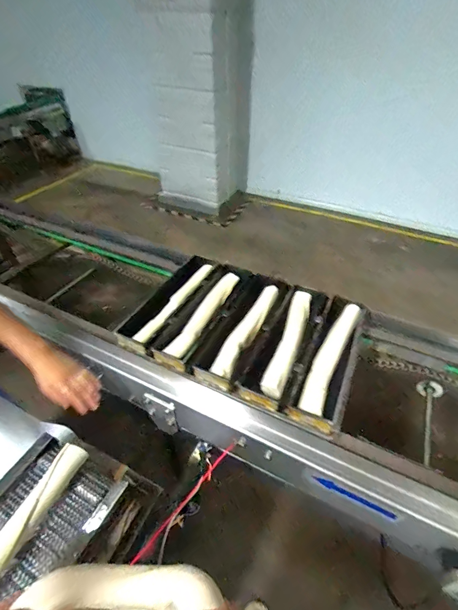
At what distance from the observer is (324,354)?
2.470 ft

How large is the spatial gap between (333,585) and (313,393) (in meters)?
0.93

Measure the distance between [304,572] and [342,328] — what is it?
982 millimetres

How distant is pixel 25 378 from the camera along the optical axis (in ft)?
2.83

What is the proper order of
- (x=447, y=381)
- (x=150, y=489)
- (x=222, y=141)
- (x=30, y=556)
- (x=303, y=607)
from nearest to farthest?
1. (x=30, y=556)
2. (x=150, y=489)
3. (x=447, y=381)
4. (x=303, y=607)
5. (x=222, y=141)

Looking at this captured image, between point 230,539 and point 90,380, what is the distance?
3.131 ft

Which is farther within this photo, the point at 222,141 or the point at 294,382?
the point at 222,141

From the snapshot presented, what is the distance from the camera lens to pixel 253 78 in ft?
7.15

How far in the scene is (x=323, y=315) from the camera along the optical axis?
0.84 m

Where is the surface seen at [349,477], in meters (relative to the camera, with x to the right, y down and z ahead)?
(0.238, 0.341, 0.635)

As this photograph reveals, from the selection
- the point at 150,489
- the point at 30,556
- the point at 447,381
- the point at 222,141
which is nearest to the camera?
the point at 30,556

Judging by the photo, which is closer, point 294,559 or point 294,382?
point 294,382

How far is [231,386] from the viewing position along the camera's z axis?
687 millimetres

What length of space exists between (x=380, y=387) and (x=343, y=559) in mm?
696

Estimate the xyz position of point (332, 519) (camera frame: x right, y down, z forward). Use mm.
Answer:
(382, 790, 1180)

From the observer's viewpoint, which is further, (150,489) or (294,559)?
(294,559)

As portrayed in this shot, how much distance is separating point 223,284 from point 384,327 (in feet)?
1.55

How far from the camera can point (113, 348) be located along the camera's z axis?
2.623ft

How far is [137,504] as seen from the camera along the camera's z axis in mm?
739

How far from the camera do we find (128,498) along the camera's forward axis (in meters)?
0.71

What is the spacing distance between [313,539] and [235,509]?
0.30 meters

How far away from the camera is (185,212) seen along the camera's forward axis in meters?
2.78

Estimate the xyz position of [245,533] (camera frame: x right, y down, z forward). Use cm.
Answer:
(6.3, 88.2, 124.0)
